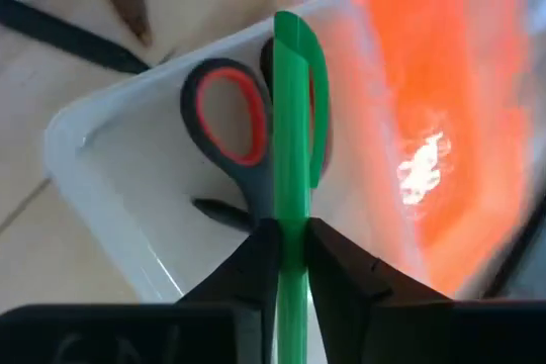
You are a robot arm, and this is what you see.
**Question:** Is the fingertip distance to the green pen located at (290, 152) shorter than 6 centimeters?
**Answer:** yes

